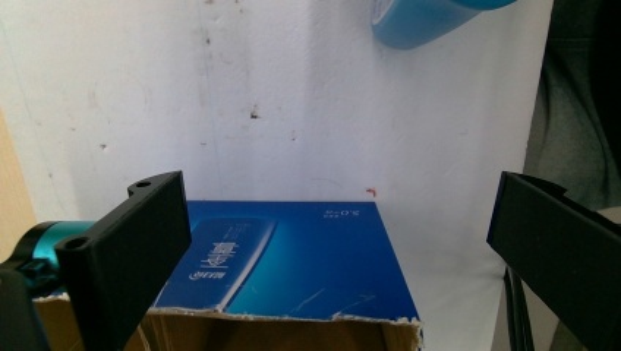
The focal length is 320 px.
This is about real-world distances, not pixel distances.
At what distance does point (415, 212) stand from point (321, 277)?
0.16 m

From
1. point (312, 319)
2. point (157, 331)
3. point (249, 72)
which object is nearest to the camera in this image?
point (312, 319)

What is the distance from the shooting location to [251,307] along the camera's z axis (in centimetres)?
17.1

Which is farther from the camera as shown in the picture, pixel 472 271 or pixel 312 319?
pixel 472 271

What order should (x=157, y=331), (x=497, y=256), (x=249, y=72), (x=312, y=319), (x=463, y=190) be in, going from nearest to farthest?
(x=312, y=319) → (x=157, y=331) → (x=249, y=72) → (x=463, y=190) → (x=497, y=256)

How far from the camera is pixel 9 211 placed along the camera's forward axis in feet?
1.10

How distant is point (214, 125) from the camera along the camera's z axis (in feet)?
0.99

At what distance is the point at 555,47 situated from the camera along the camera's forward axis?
0.38m

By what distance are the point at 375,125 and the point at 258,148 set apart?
0.11 m

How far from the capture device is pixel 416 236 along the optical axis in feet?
1.08

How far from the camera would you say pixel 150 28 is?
278mm

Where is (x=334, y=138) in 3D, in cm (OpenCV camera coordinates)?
(2.3, -3.5, 30.1)

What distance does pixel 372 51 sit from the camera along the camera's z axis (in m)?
0.28

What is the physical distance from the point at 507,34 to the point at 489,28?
0.64 inches

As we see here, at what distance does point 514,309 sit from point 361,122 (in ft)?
0.85

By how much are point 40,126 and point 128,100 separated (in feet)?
0.32

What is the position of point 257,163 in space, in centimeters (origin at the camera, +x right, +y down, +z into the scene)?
(-5.2, -1.2, 31.1)

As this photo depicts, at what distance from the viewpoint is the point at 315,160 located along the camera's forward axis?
0.31m

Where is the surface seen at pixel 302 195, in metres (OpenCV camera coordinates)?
(-0.008, 0.020, 0.319)

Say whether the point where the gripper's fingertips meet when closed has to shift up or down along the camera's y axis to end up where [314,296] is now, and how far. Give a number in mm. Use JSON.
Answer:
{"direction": "down", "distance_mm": 61}

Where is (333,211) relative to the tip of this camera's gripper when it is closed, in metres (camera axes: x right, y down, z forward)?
(0.011, 0.026, 0.181)

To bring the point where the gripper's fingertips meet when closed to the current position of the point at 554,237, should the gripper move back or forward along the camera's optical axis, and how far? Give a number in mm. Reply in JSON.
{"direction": "back", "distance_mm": 38}

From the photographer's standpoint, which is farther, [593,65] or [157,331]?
[593,65]

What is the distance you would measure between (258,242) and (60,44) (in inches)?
10.06

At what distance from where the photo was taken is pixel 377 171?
310 mm

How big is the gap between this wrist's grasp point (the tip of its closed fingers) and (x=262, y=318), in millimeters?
92

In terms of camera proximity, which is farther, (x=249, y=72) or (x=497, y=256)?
(x=497, y=256)
